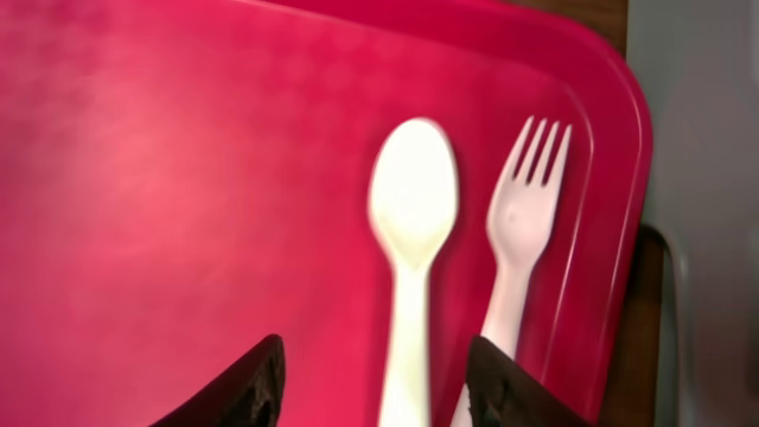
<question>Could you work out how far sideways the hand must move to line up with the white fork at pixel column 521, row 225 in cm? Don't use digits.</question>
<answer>right: six centimetres</answer>
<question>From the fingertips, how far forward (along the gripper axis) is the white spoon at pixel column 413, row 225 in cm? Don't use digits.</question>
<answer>six centimetres</answer>
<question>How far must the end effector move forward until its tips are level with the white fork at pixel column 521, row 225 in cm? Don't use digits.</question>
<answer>six centimetres</answer>
